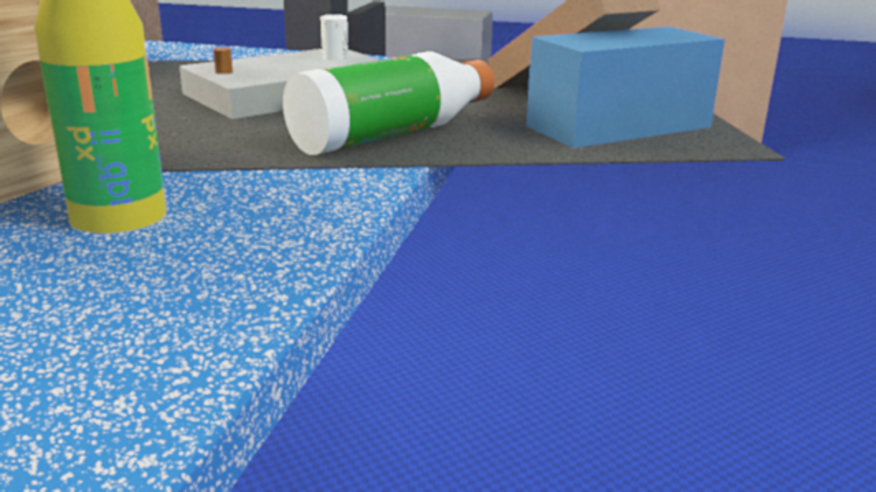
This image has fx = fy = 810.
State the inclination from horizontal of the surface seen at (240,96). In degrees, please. 90 degrees
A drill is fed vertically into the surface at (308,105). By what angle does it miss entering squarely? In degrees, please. 90 degrees
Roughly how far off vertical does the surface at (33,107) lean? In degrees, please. 0 degrees
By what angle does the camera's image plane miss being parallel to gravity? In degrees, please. 24 degrees
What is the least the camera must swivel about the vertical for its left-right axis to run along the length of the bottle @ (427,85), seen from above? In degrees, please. 42 degrees
